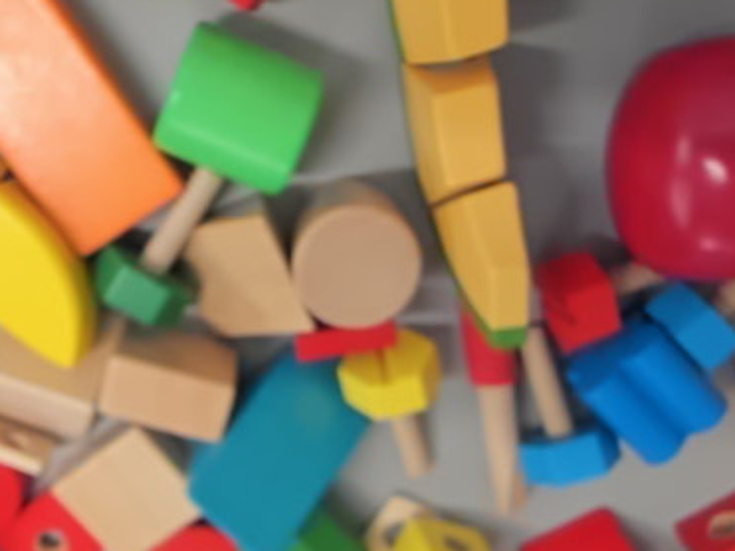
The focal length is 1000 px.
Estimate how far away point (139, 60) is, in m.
0.343
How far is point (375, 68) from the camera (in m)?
0.345
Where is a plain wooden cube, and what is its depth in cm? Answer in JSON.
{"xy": [169, 379], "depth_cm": 34.5}
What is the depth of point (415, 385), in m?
0.354
